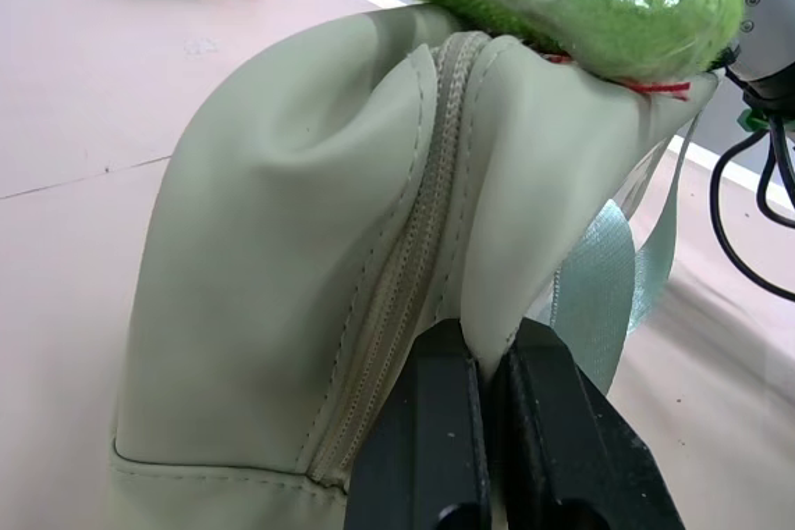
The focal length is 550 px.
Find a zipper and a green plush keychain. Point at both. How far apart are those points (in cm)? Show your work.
Zipper: at (387, 335), depth ≈ 9.8 cm
Green plush keychain: at (631, 25), depth ≈ 9.2 cm
Gap in the image plane ≈ 6.7 cm
Depth gap = 9.8 - 9.2 = 0.6 cm
Total distance = √(gap in the image plane² + depth gap²) = √(6.7² + 0.6²) = 6.7 cm
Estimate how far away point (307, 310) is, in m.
0.094
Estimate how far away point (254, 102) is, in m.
0.090
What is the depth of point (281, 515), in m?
0.107
